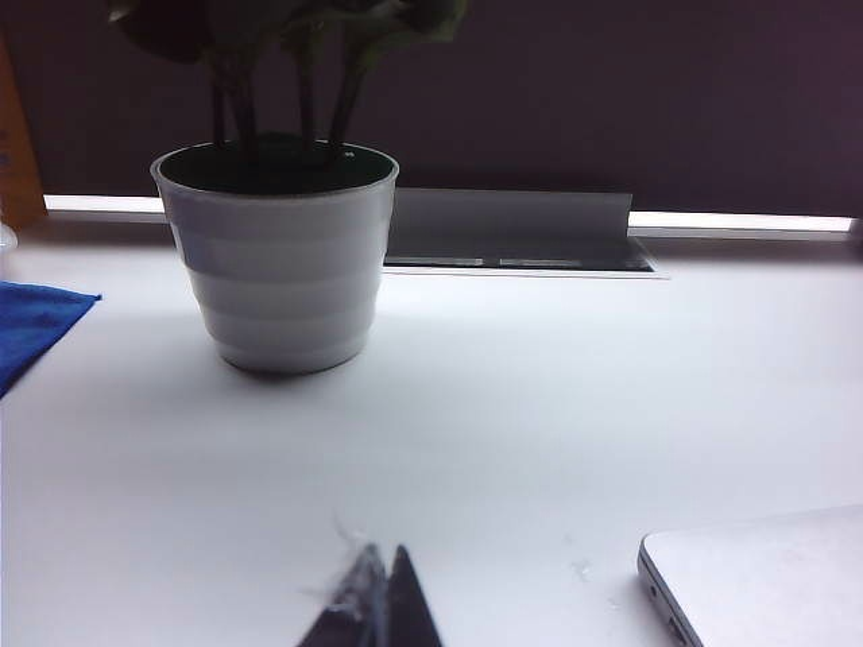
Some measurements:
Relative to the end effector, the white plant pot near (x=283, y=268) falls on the left.
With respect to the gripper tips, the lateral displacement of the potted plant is 0.091 meters left.
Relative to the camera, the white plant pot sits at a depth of 0.383 meters.
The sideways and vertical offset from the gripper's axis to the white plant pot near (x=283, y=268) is 0.093 meters left and 0.075 meters down.
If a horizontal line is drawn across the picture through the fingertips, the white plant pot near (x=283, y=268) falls above it.
